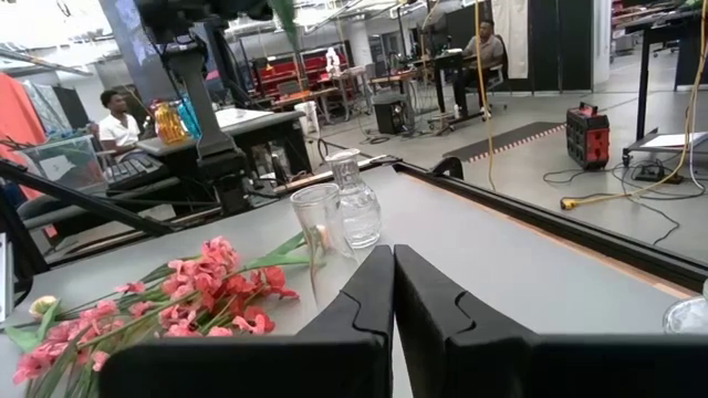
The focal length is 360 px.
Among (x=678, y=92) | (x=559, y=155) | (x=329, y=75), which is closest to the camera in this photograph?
(x=559, y=155)

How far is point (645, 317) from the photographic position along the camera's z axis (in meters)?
0.298

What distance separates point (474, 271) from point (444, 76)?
5528 mm

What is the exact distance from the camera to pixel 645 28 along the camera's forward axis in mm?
2495

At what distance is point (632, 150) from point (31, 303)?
3.512 metres

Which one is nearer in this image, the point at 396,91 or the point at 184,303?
the point at 184,303

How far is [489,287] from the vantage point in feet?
1.234

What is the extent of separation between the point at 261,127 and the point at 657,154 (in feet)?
10.168

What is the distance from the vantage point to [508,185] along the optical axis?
9.765ft

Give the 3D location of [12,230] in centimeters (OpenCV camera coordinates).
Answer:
(-58.6, 4.9, 60.1)

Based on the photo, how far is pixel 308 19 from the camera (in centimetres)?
514.1

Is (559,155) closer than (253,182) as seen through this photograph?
No

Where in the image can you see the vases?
(344, 210)

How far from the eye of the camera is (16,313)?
537 mm

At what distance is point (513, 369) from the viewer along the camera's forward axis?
40 mm

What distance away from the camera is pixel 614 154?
3088 mm

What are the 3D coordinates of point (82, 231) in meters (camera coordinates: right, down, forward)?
(-0.698, 0.076, 0.895)

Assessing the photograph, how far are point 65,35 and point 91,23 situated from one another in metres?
0.302
